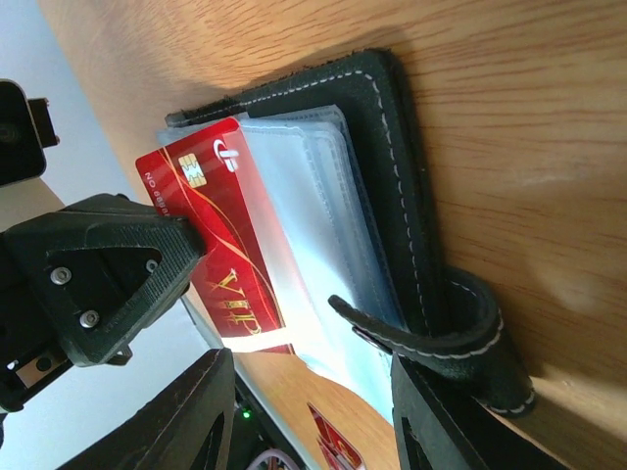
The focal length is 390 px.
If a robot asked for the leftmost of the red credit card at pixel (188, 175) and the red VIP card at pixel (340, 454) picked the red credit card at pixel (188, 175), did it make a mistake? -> No.
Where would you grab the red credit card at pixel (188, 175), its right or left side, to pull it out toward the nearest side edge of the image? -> Left.
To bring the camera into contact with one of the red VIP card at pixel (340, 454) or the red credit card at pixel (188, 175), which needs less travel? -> The red credit card.
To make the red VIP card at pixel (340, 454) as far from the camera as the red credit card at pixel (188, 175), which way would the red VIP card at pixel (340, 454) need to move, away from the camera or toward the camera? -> Toward the camera.
